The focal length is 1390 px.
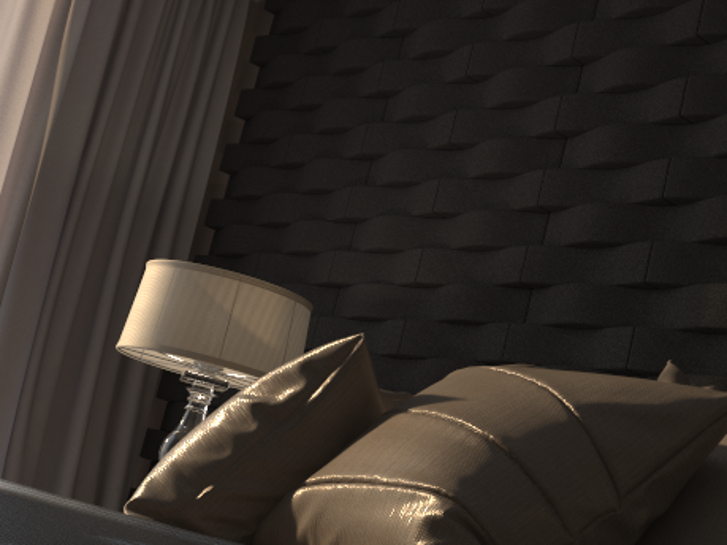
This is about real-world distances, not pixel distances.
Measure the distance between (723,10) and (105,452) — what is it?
2.48 meters

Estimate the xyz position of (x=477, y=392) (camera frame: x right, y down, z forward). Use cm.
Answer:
(16, 17, 201)

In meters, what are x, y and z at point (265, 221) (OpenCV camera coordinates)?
(-0.31, -0.16, 4.42)

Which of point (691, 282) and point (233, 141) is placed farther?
point (233, 141)

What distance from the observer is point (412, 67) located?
4090 millimetres

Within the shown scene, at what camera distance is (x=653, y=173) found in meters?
3.18

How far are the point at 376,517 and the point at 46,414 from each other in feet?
8.80

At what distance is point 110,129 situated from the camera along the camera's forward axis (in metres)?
4.59

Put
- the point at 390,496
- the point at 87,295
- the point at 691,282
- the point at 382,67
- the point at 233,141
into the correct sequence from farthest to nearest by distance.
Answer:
1. the point at 233,141
2. the point at 87,295
3. the point at 382,67
4. the point at 691,282
5. the point at 390,496

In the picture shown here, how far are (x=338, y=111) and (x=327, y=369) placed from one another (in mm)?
2237

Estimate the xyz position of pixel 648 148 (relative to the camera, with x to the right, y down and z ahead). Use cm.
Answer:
(66, -29, 324)

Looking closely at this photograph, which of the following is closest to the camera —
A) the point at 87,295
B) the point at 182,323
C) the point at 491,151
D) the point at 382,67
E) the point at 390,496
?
the point at 390,496

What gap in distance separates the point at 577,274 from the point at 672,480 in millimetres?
1432

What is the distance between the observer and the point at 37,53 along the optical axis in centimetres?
432

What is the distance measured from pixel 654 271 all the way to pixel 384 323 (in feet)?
3.12

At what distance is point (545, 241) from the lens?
3443 mm

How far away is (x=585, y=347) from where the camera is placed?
127 inches

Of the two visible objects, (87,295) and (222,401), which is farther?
(87,295)

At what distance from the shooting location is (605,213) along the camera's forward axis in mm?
3249

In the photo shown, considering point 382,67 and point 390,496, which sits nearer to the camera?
point 390,496

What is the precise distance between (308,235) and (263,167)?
45 cm

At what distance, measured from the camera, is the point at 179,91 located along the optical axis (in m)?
4.79

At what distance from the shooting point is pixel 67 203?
14.4 ft
